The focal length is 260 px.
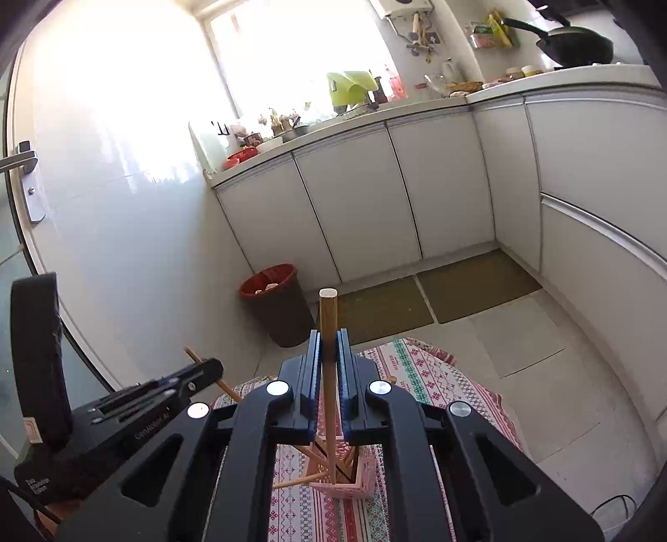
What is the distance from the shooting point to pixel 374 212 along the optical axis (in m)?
1.068

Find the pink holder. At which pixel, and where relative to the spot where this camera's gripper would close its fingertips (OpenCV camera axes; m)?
(363,486), offset (0.042, 0.226, 0.108)

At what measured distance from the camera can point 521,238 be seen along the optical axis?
0.816 m

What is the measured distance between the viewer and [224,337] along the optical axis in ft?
2.880

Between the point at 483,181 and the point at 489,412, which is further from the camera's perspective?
the point at 483,181

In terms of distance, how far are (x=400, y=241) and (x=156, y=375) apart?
106.1 centimetres

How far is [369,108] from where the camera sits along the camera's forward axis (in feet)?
3.932

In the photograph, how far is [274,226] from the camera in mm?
1122

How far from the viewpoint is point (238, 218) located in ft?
3.643

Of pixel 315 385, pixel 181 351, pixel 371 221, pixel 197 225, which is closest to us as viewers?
pixel 315 385

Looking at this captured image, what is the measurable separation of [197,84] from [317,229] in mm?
1114

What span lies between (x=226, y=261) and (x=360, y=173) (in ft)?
2.197

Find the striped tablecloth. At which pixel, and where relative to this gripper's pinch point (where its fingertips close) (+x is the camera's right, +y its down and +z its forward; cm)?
[430, 384], offset (18.6, 16.5, 29.1)

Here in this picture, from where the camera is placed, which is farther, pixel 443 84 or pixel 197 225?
pixel 443 84

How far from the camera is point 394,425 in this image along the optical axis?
6.1 centimetres

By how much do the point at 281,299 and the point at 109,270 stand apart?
25.23 inches

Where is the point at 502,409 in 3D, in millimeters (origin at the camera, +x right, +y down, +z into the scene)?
(296, 229, 321)

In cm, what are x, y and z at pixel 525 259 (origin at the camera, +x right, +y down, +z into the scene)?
(81.1, -6.5, 83.0)

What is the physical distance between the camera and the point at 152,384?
0.143 m
